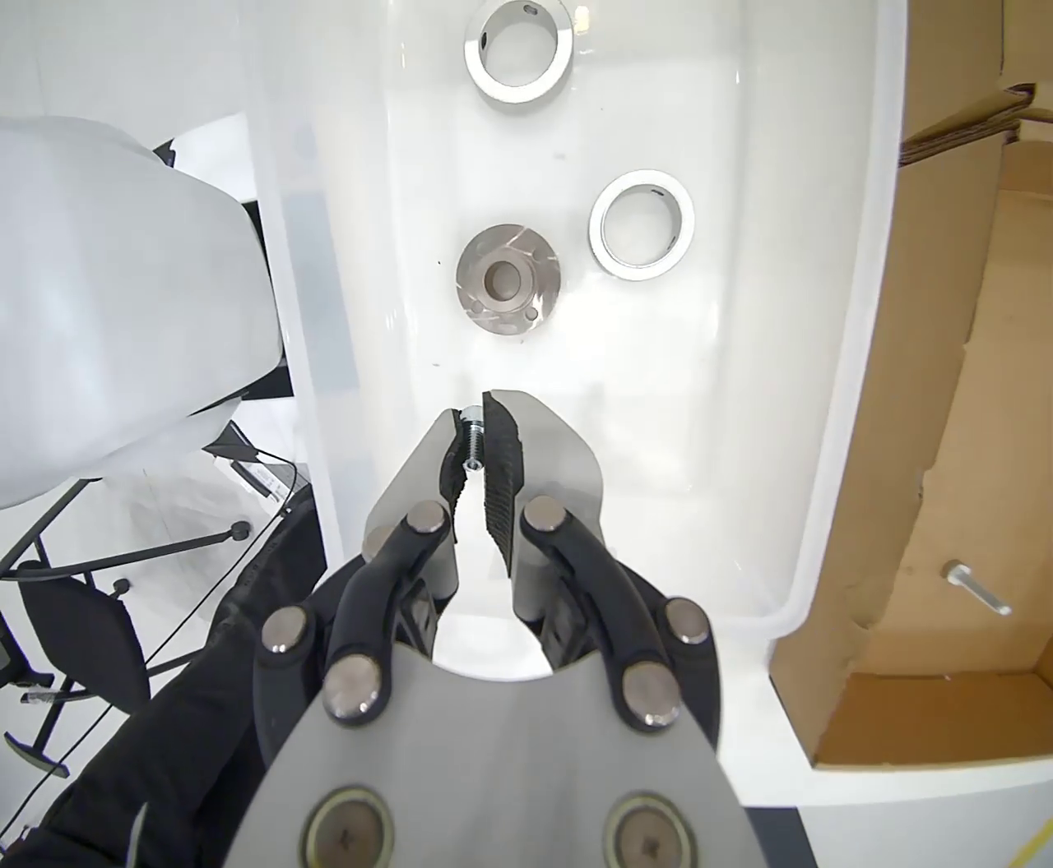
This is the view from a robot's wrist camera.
[request] Estimate the camera's range to the grey flanged hub.
a) 5.7 centimeters
b) 19.4 centimeters
c) 10.5 centimeters
d) 3.1 centimeters
[reply] b
[request] For my lab report, what is the width of the grey flanged hub?
a) 7.5 centimeters
b) 5.3 centimeters
[reply] b
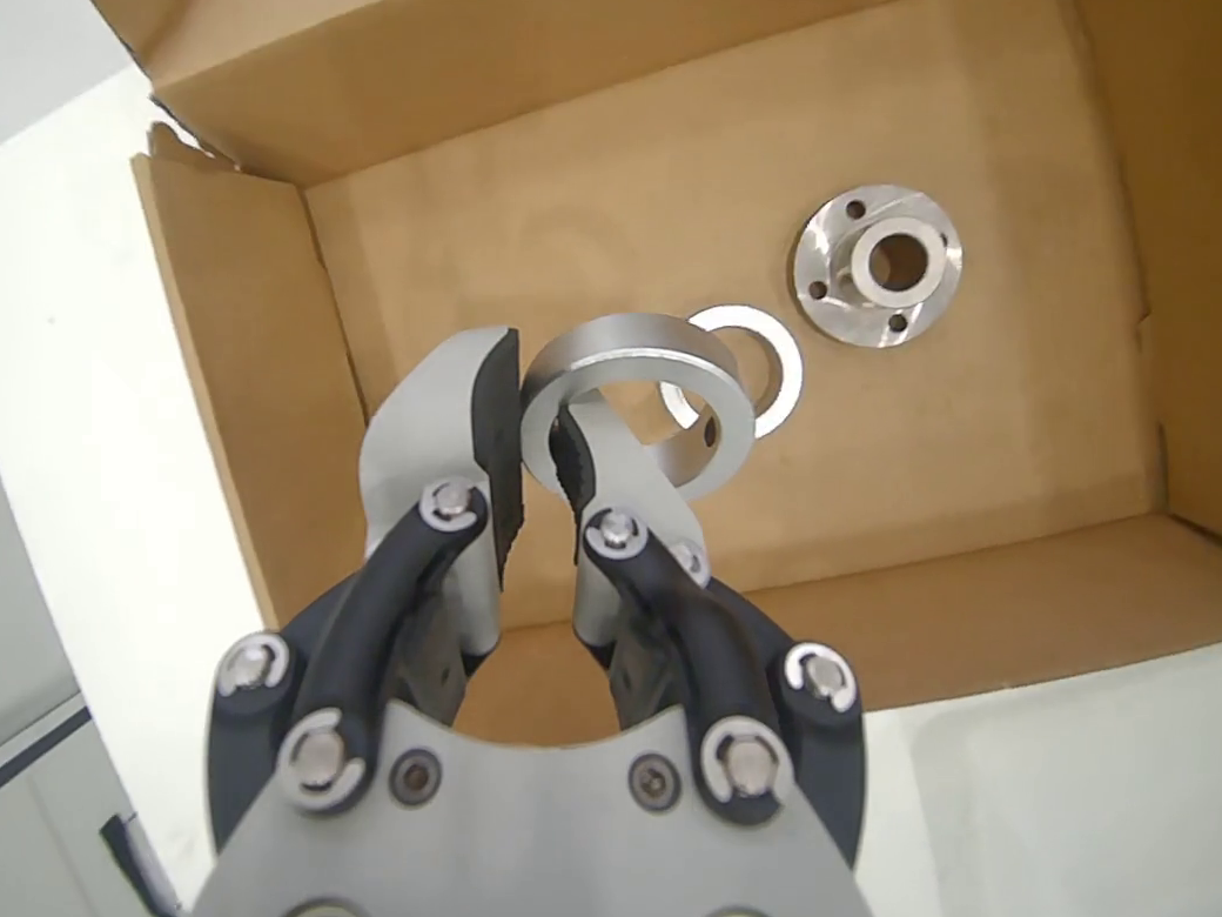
[request] Estimate the camera's range to the flanged hub.
a) 33.6 centimeters
b) 58.3 centimeters
c) 19.4 centimeters
[reply] c
[request] For my lab report, what is the width of the flanged hub?
a) 3.7 centimeters
b) 5.8 centimeters
c) 2.4 centimeters
[reply] b
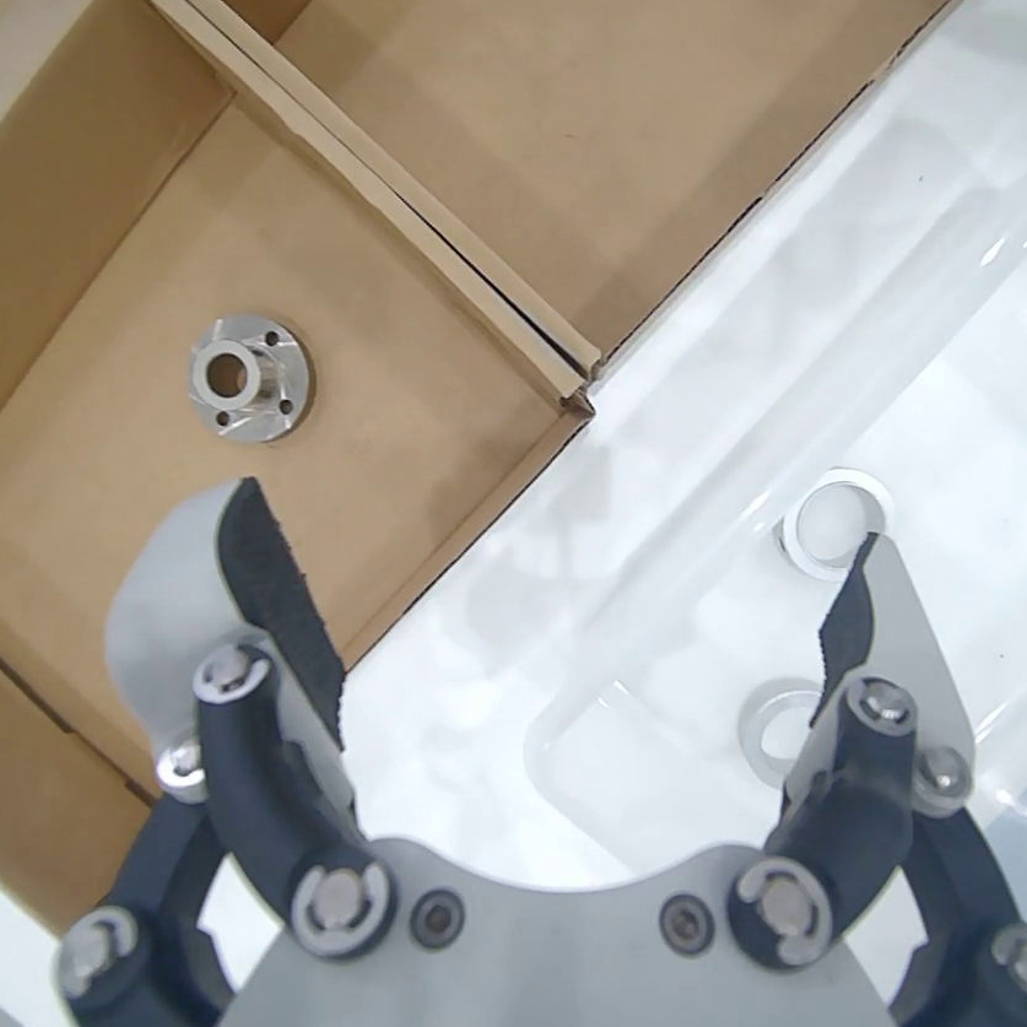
[request] Estimate the camera's range to the flange.
a) 51.8 centimeters
b) 25.2 centimeters
[reply] b
[request] For my lab report, what is the width of the flange?
a) 2.4 centimeters
b) 4.9 centimeters
c) 10.0 centimeters
[reply] b
